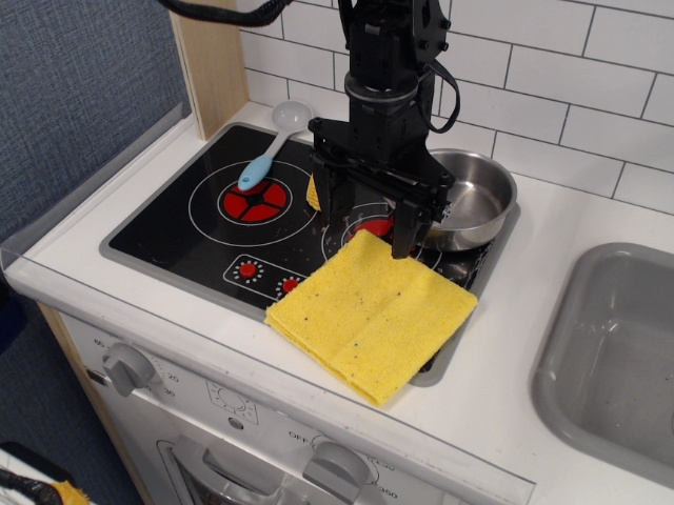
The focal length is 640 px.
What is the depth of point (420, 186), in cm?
36.9
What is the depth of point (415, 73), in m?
0.35
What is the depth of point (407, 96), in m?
0.34
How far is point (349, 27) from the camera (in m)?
0.33
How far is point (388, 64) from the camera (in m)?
0.33
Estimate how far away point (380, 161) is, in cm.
36.5
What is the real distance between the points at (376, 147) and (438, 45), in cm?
6.4
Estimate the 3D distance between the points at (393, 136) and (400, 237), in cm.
6.3
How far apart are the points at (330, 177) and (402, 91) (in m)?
0.08
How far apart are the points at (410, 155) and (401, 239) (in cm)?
5.1
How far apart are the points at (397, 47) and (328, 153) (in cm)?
9.7
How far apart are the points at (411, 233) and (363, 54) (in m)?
0.11
